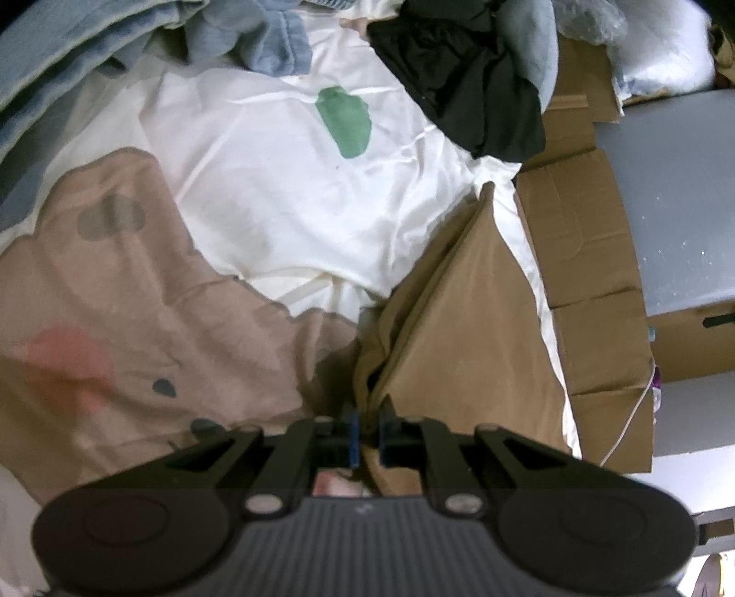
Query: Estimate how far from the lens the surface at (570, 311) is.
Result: 62.6 centimeters
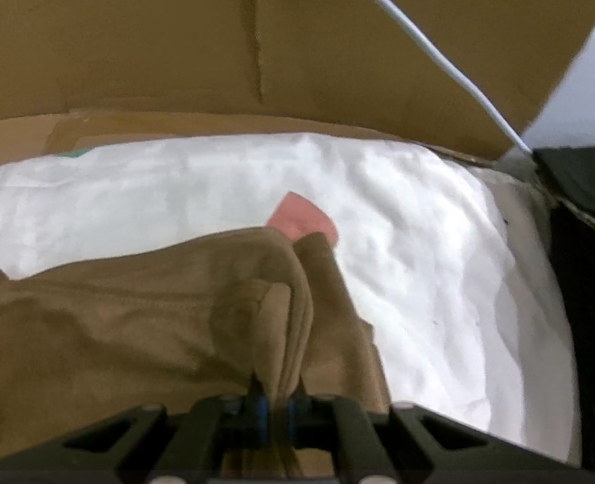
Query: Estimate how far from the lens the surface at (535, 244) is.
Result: 24.6 centimeters
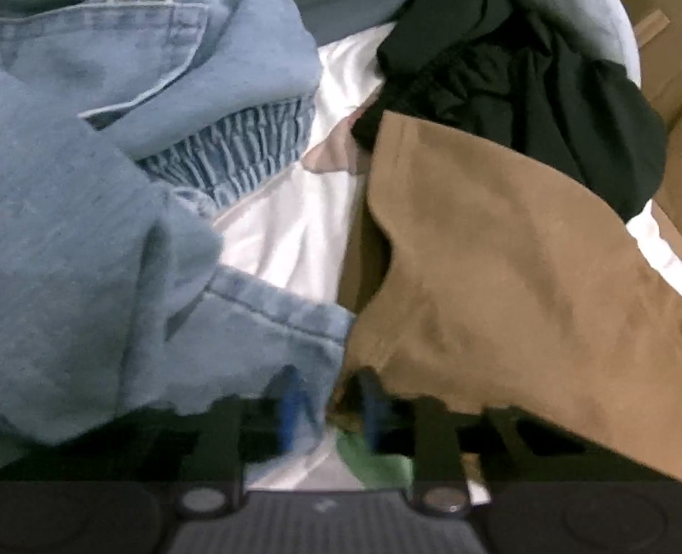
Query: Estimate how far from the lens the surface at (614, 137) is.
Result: 22.8 centimeters
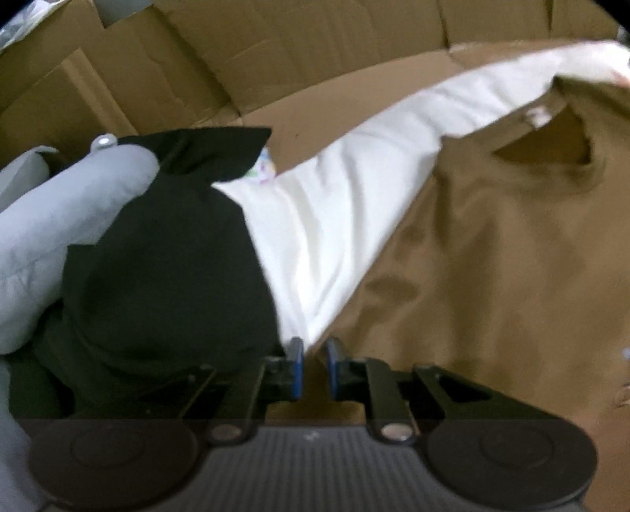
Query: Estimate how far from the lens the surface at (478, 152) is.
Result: 17.3 centimeters
